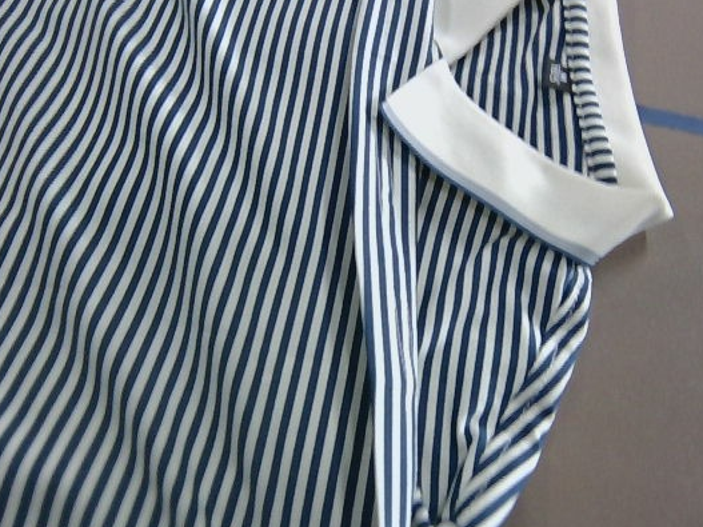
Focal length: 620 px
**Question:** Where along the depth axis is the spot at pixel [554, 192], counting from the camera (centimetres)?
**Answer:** roughly 24.5 cm

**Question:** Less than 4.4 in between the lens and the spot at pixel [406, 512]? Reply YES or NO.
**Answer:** NO

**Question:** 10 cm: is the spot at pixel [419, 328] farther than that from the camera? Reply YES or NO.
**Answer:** YES

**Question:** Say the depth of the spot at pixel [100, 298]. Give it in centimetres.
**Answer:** roughly 21.9 cm

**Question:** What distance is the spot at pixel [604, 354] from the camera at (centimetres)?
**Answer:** roughly 23.2 cm

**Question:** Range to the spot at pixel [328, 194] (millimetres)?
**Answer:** roughly 247 mm

